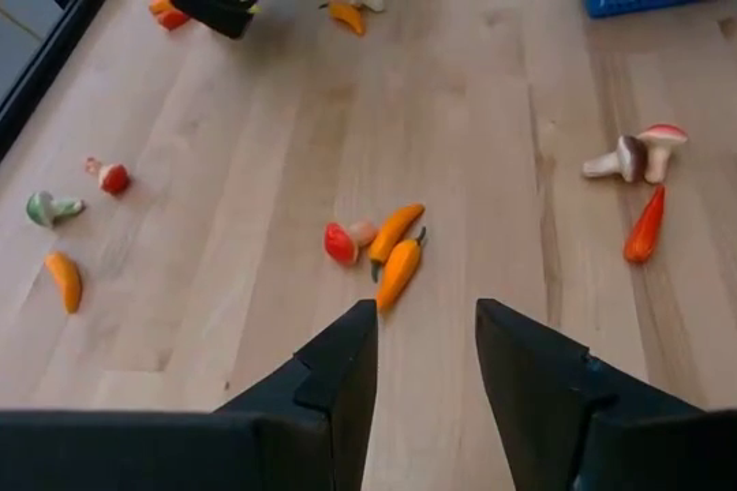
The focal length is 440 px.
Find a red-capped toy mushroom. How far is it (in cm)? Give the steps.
Location: (113, 177)
Endpoints: (91, 157), (123, 188)
Span in the image = sqrt((123 - 91)^2 + (188 - 157)^2) = 45 px
Real span: about 3.7 cm
Distance = focal length * real span / span in the image = 440 * 3.7 / 45 = 36.2 cm
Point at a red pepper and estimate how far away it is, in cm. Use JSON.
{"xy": [642, 243], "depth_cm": 24.9}
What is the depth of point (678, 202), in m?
0.268
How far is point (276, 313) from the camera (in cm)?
28.5
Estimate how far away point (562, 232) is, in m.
0.274
